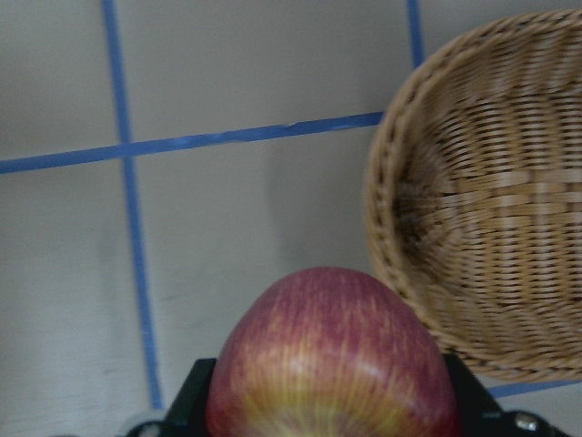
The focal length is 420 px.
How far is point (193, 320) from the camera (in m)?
0.333
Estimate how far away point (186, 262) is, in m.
0.330
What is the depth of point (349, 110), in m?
0.333
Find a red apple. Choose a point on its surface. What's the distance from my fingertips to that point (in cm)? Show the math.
Where the fingertips would meet: at (323, 370), depth ~ 16.0 cm
Red apple: at (328, 357), depth ~ 11.2 cm
Forward = object depth - fingertip depth = 11.2 - 16.0 = -4.8 cm
Right of the fingertips ~ -0.2 cm
Down from the fingertips ~ -2.1 cm
Straight-line distance = sqrt(forward**2 + right**2 + down**2) = sqrt((-4.8)**2 + (-0.2)**2 + (-2.1)**2) = 5.2 cm
